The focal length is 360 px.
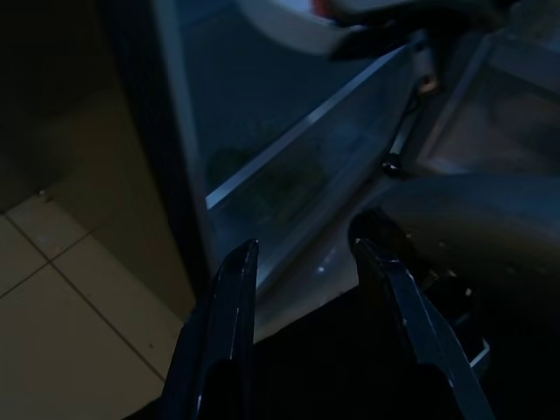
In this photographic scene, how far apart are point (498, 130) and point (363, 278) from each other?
564 millimetres

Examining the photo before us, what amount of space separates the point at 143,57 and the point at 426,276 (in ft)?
0.890

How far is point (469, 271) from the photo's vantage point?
0.265 metres

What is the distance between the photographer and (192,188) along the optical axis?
24.9 centimetres

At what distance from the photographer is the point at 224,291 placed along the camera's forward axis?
0.081 meters

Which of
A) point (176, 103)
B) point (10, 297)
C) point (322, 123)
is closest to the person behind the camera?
point (176, 103)

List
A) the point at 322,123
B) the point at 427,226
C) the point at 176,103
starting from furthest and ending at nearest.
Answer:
the point at 322,123 > the point at 427,226 > the point at 176,103

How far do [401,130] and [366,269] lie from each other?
66.6cm

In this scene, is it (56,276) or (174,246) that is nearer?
(174,246)

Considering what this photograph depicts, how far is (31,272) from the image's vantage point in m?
0.603

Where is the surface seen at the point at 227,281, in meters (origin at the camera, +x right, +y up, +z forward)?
(-0.014, -0.018, 0.085)

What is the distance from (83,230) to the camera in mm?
650

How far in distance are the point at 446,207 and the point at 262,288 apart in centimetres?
35.6

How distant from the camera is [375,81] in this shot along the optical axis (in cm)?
51.0

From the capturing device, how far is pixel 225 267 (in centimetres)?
9.1

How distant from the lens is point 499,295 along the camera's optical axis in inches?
10.02

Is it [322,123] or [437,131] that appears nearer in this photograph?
[322,123]

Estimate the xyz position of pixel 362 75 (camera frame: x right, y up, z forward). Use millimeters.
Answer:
(102, 172, 461)

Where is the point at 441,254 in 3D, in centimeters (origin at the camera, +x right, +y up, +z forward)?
(12.4, -3.7, 28.0)

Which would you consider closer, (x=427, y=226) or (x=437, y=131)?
(x=427, y=226)

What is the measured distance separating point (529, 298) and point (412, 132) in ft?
1.656

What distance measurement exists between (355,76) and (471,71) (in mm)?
196

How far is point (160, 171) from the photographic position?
240mm
